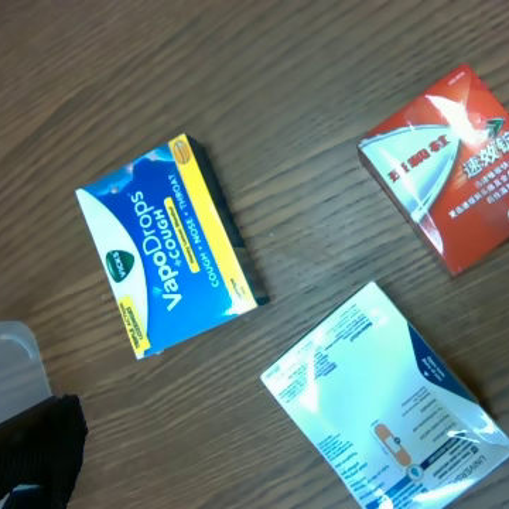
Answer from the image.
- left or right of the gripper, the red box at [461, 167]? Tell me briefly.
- To bring the tool in line with the red box at [461, 167], nudge it right.
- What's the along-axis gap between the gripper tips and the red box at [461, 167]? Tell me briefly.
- The approach-axis offset between the TCP and the red box at [461, 167] is 0.161 m.
